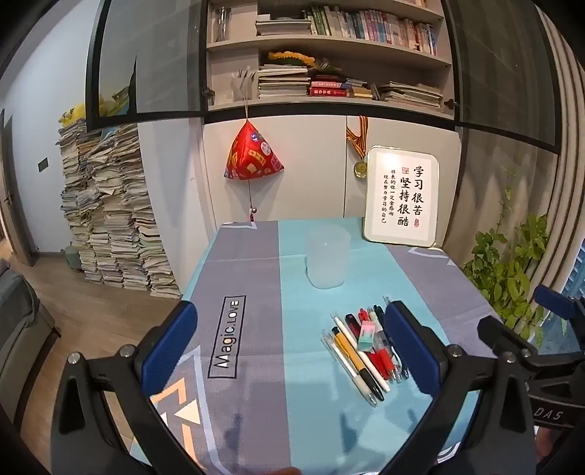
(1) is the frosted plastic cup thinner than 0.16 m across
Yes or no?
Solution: Yes.
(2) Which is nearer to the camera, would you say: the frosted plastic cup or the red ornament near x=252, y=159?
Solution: The frosted plastic cup.
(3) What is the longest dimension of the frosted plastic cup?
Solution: Approximately 0.116 m.
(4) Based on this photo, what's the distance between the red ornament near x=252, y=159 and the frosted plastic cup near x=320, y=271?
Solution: Approximately 0.420 m.
